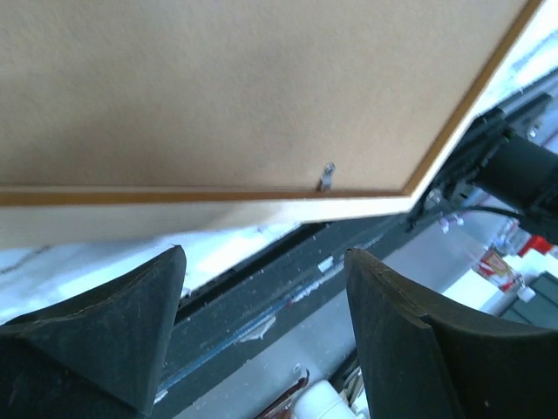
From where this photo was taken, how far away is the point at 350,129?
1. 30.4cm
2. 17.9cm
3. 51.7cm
2
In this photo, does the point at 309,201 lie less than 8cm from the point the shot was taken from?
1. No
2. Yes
1
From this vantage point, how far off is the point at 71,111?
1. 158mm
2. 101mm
2
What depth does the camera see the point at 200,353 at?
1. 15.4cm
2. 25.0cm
2
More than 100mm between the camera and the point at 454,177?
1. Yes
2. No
1
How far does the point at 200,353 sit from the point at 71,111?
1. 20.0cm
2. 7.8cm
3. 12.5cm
1
